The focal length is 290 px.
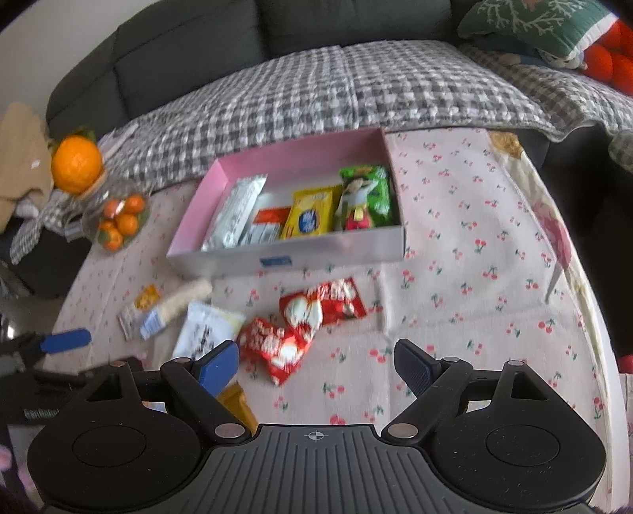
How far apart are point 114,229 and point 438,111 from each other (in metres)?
0.55

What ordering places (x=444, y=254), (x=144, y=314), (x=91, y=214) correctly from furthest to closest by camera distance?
(x=91, y=214) > (x=144, y=314) > (x=444, y=254)

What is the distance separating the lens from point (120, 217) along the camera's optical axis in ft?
1.37

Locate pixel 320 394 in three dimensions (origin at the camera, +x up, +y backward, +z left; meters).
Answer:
(-0.095, -0.219, -0.003)

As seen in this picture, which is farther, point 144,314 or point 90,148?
point 90,148

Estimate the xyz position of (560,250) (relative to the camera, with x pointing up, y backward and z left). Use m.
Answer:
(0.023, -0.227, -0.250)

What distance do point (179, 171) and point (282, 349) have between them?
1.266 ft

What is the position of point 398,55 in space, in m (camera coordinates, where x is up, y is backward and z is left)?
(0.494, -0.518, -0.185)

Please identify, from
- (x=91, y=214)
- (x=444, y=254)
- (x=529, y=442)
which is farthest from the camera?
(x=91, y=214)

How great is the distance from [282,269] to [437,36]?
0.80 m

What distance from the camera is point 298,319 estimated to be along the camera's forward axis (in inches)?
9.13

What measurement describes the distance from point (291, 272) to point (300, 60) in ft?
2.08

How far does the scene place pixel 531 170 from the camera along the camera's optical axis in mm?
290

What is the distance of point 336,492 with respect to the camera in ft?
0.13

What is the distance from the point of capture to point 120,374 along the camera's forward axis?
0.07 meters

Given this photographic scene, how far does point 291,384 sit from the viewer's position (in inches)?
9.02

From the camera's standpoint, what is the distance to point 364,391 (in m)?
0.21

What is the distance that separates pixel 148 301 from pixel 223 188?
0.20 meters

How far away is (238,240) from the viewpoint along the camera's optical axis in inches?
13.23

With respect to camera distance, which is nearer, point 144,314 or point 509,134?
point 144,314

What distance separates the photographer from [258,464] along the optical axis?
4.7cm

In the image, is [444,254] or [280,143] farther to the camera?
[280,143]

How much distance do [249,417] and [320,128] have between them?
0.38 m
